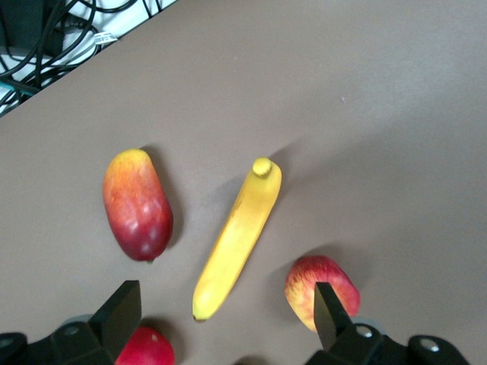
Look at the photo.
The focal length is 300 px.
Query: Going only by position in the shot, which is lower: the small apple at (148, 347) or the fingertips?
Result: the small apple at (148, 347)
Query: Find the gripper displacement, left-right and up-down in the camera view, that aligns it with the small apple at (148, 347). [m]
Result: 0.095 m to the left, 0.125 m down
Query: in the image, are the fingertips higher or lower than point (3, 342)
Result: higher
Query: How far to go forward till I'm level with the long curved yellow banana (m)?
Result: 0.142 m
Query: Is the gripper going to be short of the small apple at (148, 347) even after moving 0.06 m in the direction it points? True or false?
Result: true
